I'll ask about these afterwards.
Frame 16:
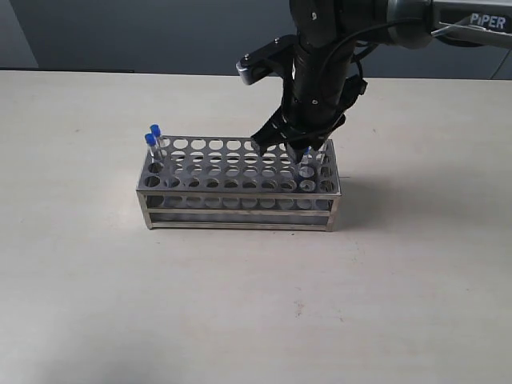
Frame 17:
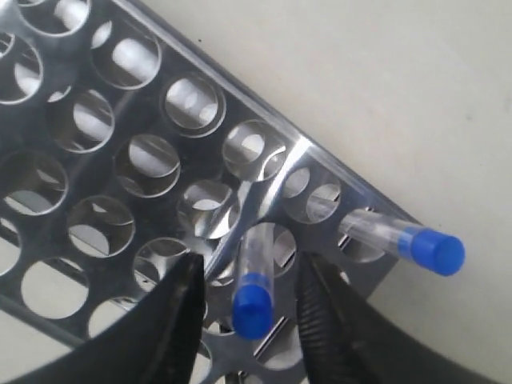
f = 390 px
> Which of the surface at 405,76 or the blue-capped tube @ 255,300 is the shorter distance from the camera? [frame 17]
the blue-capped tube @ 255,300
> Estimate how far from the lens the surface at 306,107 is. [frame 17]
around 9.0 inches
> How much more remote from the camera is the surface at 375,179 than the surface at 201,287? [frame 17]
around 5.3 inches
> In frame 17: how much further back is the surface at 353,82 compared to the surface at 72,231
around 3.6 inches
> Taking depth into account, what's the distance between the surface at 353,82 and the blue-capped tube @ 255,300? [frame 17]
around 6.3 inches
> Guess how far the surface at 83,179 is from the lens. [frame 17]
around 5.2 inches
